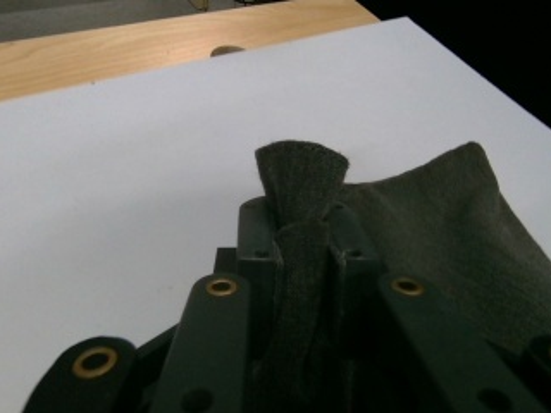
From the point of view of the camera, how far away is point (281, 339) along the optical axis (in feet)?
0.278

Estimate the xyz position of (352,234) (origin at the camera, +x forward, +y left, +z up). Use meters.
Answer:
(0.090, -0.018, -0.007)

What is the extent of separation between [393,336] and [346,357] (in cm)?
1.8

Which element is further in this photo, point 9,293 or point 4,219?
point 4,219

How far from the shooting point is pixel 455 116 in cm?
37.8

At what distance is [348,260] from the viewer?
7.9cm

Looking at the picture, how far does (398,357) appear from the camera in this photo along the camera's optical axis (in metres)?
0.064

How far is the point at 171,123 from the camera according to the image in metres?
0.272

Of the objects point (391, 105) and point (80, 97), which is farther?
point (391, 105)

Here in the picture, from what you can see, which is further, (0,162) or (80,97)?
(80,97)

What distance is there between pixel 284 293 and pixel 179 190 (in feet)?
0.559

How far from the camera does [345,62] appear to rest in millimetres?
383

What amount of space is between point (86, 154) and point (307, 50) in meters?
0.242

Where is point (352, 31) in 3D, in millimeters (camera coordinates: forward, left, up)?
(425, -85, 197)

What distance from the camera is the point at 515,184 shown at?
0.339m

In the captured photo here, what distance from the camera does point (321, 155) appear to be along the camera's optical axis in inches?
4.21

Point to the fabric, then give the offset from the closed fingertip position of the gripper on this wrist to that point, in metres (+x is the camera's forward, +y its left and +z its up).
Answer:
(300,214), offset (-0.017, -0.004, 0.006)

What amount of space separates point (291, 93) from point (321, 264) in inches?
10.54
